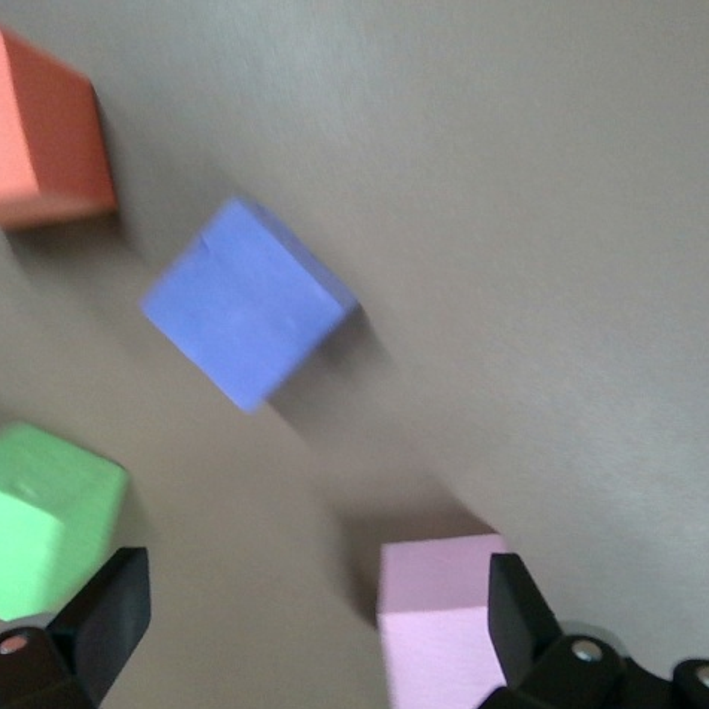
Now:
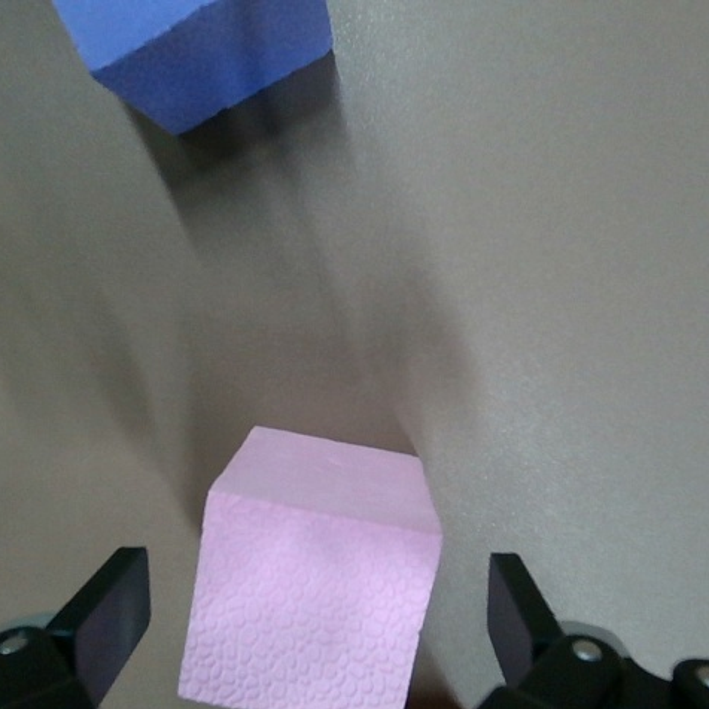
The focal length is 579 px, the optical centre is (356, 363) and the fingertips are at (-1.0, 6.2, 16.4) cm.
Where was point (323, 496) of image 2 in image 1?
[446, 594]
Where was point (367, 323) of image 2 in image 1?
[431, 450]
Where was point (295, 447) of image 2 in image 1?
[416, 556]
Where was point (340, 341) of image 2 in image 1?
[418, 468]
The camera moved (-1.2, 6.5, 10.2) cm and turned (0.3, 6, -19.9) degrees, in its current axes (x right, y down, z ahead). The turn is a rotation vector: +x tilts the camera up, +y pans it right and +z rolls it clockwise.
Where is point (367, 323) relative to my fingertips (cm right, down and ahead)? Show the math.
In image 1: (431, 450)
Lens distortion: small
With the camera's turn undone = (431, 450) rotated by (-0.3, -6, 19.9) degrees = (337, 462)
Parallax in y = 462 - 323 = 139 px
Pixels from centre = 462 - 363 = 99 px
Depth = (focal length * move down - pixels from centre * move ahead) / parallax = (579 * 6.5 - 99 * 10.2) / 139 = (3763.5 - 1009.8) / 139 = 2753.7 / 139 = 19.8 cm
Right of the camera = (x - centre x) * depth / focal length = (367 - 356) * 19.8 / 579 = 0.4 cm
Down from the camera = (y - centre y) * depth / focal length = (323 - 363) * 19.8 / 579 = -1.4 cm
Offset = (right, down, depth) - fingertips = (0.4, -1.4, 19.8) - (-1.0, 6.2, 16.4) = (1.4, -7.6, 3.4) cm
Between the fingers? no
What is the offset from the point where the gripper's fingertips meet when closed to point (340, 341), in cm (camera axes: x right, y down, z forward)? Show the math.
In image 1: (418, 468)
Lens distortion: small
With the camera's turn undone = (418, 468) rotated by (-0.3, -6, 19.9) degrees = (319, 475)
Parallax in y = 475 - 341 = 134 px
Pixels from centre = 475 - 363 = 112 px
Depth = (focal length * move down - pixels from centre * move ahead) / parallax = (579 * 6.5 - 112 * 10.2) / 134 = (3763.5 - 1142.4) / 134 = 2621.1 / 134 = 19.6 cm
Right of the camera = (x - centre x) * depth / focal length = (340 - 356) * 19.6 / 579 = -0.5 cm
Down from the camera = (y - centre y) * depth / focal length = (341 - 363) * 19.6 / 579 = -0.7 cm
Offset = (right, down, depth) - fingertips = (-0.5, -0.7, 19.6) - (-1.0, 6.2, 16.4) = (0.5, -6.9, 3.2) cm
Between the fingers? no
